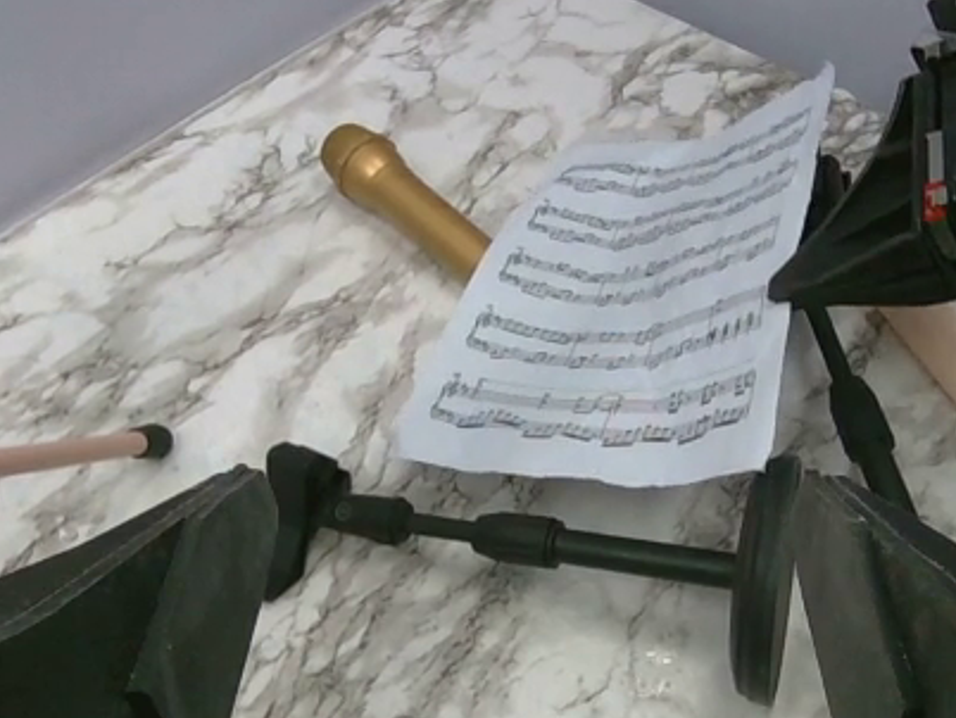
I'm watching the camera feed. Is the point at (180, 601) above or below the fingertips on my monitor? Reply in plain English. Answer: In the image, the point at (180, 601) is below the fingertips.
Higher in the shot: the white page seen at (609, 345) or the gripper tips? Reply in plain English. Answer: In the shot, the white page seen at (609, 345) appears higher than the gripper tips.
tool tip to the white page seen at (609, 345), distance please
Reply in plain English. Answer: From the end effector fingertips to the white page seen at (609, 345) it is 37.1cm.
